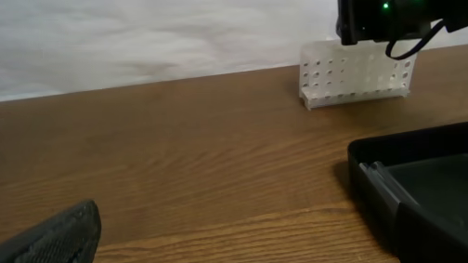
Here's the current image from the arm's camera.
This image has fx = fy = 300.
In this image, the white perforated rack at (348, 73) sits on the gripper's right.
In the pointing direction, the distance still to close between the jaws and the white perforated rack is 38.4 cm.
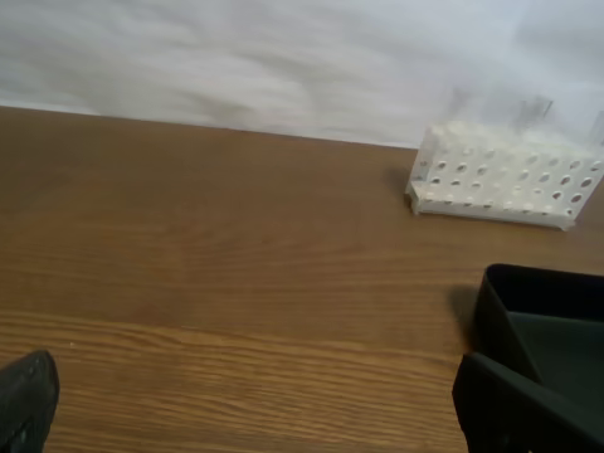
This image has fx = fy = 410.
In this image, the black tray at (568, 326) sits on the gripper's right.
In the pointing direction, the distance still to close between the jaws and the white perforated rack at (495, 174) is 34.2 cm.
